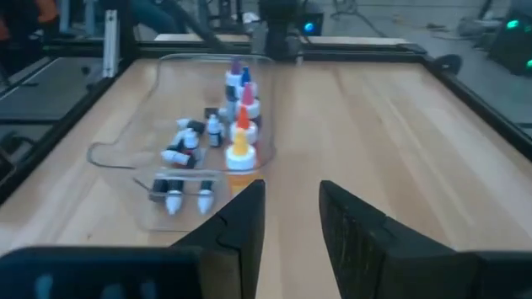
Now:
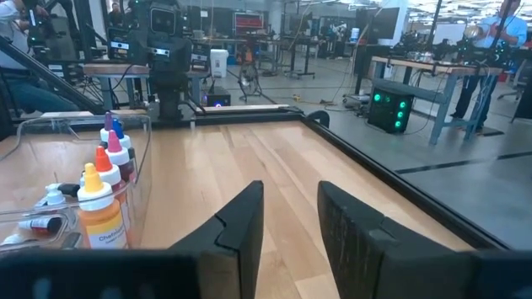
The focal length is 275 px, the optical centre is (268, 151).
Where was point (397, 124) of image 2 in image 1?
[530, 63]
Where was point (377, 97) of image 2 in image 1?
[512, 24]
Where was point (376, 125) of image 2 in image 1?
[499, 62]
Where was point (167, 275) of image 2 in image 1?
on the gripper
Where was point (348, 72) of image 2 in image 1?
out of view
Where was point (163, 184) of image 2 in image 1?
[277, 131]
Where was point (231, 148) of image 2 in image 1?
[342, 94]
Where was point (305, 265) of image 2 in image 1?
hidden
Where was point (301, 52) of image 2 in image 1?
out of view
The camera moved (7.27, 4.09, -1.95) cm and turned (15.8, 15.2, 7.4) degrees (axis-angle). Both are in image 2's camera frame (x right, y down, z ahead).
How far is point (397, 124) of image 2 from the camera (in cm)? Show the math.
Same point in image 1: (530, 63)
Lens distortion: small
Corrected for the turn = (530, 63) rotated by (-15.8, -15.2, -7.4) degrees = (402, 128)
Parallax in x = 402 - 397 = 5 px, too small to triangulate
Depth by eye ≈ 337.9 cm
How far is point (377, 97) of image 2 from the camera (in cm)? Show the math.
Same point in image 1: (512, 24)
Lens distortion: small
Corrected for the turn = (512, 24) rotated by (-15.8, -15.2, -7.4) degrees = (382, 101)
Parallax in x = 382 - 377 = 5 px, too small to triangulate
Depth by eye ≈ 354.0 cm
